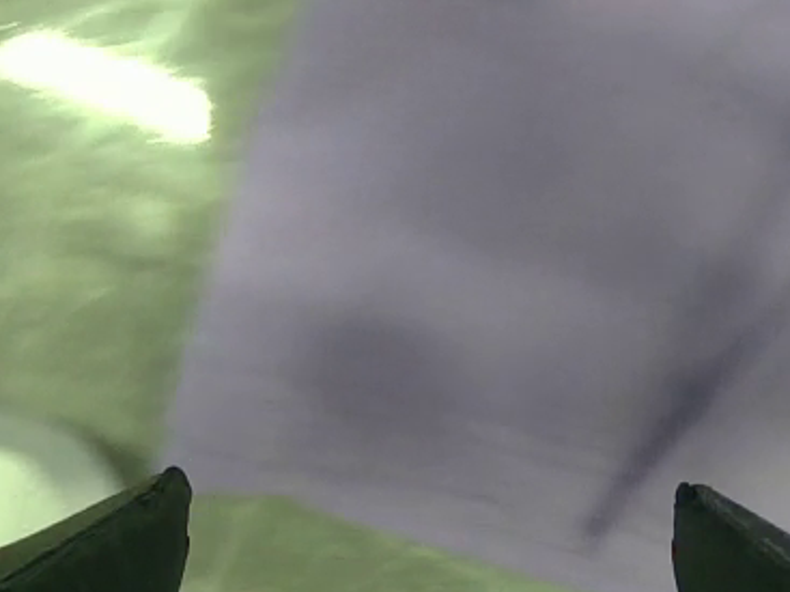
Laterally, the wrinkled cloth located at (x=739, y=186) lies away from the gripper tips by 0.067 metres to the right.
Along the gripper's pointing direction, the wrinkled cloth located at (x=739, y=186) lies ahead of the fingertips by 0.075 metres.
